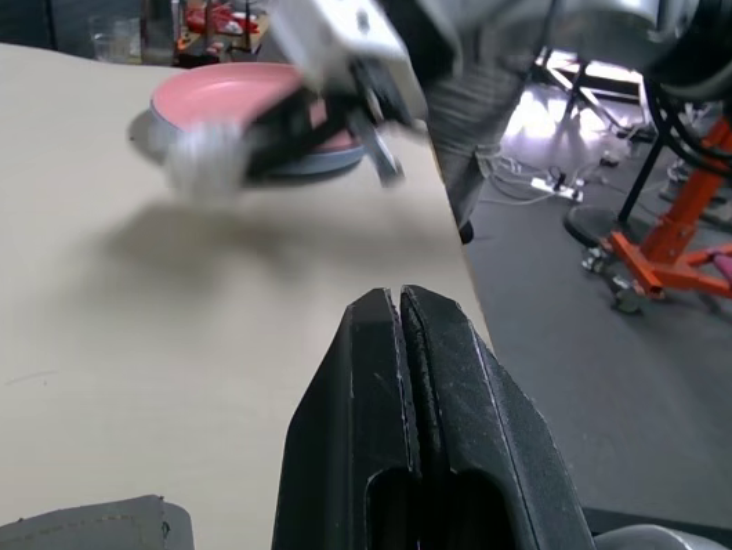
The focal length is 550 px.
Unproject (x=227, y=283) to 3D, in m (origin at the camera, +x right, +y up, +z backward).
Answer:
(-0.073, -0.005, -0.285)

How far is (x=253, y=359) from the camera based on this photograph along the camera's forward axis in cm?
24.7

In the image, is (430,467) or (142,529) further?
(142,529)

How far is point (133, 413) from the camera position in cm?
21.3

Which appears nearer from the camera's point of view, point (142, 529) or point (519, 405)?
point (519, 405)

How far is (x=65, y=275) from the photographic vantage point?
10.63 inches

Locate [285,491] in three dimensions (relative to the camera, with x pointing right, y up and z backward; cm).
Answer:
(-0.9, -2.5, -6.3)

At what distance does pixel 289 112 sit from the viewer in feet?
0.890

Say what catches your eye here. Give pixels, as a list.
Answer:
- pink plate (235, 97)
- grey-blue plate (319, 160)

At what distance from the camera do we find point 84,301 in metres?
0.258

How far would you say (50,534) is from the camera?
0.448 feet

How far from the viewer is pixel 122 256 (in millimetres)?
290

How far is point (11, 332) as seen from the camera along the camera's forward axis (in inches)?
9.27

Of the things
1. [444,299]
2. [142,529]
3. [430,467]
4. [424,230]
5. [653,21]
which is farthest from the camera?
[424,230]

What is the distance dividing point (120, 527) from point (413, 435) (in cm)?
11.2

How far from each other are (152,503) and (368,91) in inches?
7.07

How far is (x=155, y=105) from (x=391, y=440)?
1.330ft

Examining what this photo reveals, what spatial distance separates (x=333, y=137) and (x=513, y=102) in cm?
65.9
